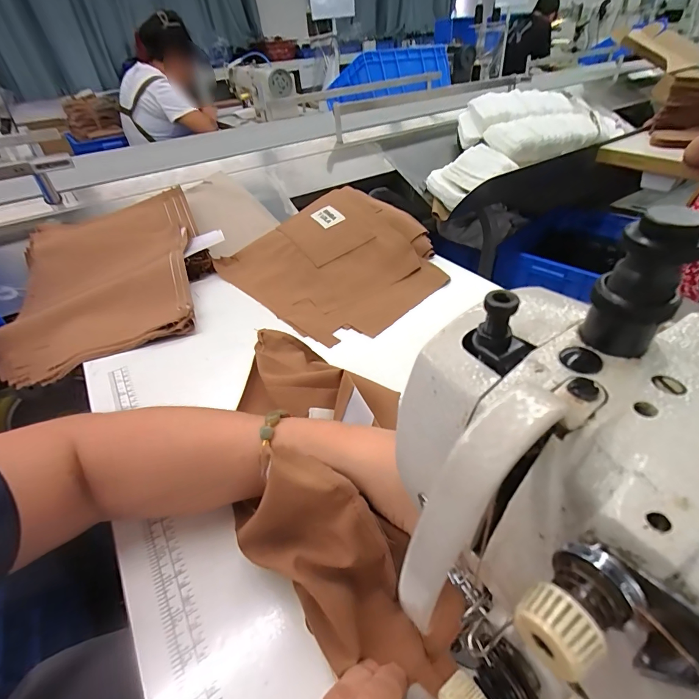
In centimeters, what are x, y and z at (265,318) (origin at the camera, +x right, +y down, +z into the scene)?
(-11.8, -4.4, 52.3)

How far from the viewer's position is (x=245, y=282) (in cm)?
59.3

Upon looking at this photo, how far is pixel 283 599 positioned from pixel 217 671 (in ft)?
0.175

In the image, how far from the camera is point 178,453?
10.69 inches

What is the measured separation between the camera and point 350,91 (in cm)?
146.2

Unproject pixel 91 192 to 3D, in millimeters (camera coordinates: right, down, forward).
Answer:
(-562, -342, 814)

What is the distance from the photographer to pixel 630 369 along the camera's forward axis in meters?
0.106

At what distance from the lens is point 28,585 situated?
619mm

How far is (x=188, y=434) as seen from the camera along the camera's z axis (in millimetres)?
277

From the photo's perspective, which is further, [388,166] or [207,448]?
[388,166]

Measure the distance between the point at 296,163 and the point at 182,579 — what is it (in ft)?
3.180

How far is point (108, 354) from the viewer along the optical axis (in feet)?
1.565

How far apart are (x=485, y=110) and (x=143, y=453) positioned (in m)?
1.240

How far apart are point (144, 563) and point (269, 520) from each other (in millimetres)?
122

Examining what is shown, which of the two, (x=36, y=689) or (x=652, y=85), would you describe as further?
(x=652, y=85)

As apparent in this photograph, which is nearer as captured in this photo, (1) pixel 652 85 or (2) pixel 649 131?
(2) pixel 649 131

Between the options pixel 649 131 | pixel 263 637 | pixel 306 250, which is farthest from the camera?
pixel 649 131

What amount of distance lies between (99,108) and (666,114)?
7.906 ft

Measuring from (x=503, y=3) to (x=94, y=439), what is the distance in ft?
8.930

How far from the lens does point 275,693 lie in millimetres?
227

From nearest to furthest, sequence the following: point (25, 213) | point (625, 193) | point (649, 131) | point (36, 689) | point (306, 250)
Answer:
point (36, 689) < point (306, 250) < point (25, 213) < point (649, 131) < point (625, 193)

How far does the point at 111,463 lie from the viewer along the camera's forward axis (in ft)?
0.895

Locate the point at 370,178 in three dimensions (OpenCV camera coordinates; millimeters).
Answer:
(57, -461, 1007)
